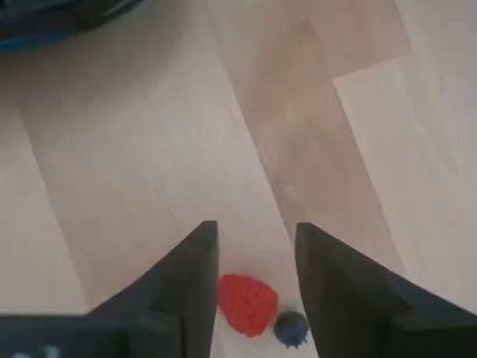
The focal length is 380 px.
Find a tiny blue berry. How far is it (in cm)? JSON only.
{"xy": [290, 328], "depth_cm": 16.3}
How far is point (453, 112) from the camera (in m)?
0.192
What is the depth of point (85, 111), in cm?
16.8
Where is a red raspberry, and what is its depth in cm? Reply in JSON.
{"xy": [247, 303], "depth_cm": 15.6}
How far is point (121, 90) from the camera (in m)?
0.171
